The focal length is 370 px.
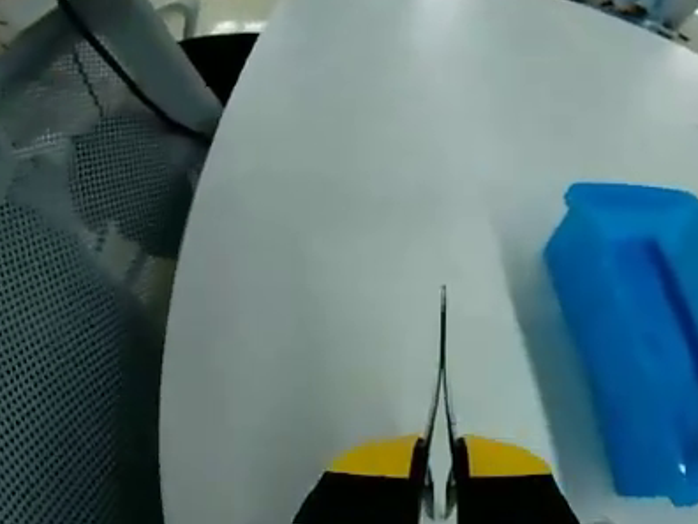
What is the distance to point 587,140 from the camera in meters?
0.259

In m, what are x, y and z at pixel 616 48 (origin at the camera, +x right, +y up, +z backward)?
(0.398, 0.345, -0.403)

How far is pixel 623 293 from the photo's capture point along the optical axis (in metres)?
0.125

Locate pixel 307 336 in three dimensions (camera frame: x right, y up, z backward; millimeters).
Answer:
(-20, -35, -175)

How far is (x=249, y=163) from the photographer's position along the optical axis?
237 millimetres

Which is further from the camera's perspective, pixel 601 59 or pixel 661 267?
pixel 601 59

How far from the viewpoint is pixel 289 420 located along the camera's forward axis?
154mm

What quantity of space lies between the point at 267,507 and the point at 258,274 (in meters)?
0.114

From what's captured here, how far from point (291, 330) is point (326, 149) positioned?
0.416 ft

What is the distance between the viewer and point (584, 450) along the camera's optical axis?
5.38 inches

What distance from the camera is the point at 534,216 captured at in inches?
8.37

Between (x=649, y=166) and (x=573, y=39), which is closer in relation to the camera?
(x=649, y=166)

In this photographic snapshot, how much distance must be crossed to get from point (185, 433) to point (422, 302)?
134mm

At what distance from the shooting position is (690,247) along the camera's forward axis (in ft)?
0.540

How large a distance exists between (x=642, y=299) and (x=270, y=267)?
22.0cm

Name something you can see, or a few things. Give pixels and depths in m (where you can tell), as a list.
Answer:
- blue container (670, 336): 0.160 m
- mesh chair (29, 336)

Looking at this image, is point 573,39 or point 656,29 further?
point 656,29

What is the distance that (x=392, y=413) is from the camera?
15.5cm
